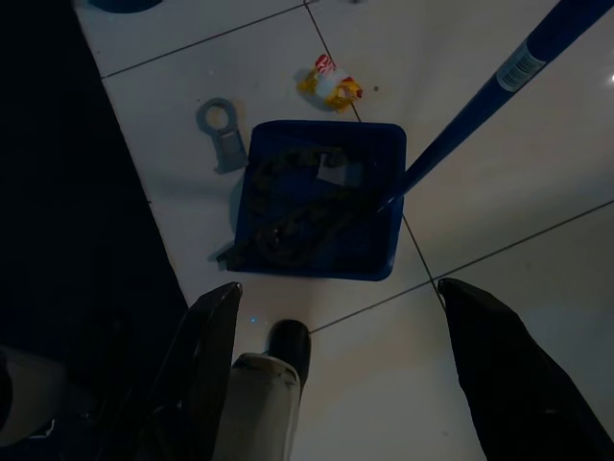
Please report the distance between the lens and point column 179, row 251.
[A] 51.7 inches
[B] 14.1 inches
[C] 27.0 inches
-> C
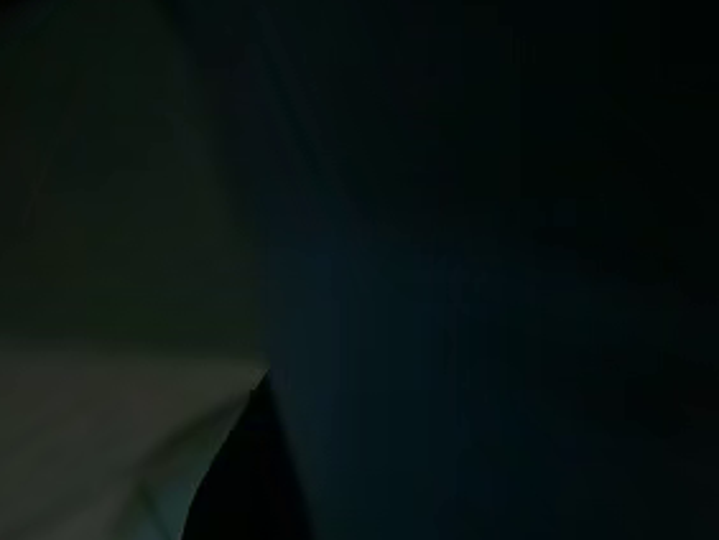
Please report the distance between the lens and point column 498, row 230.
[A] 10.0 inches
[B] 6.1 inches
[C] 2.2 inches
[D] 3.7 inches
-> D
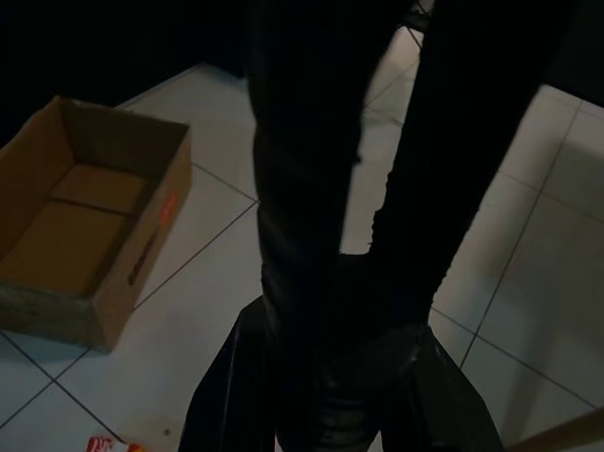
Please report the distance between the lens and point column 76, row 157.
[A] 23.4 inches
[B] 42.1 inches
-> B
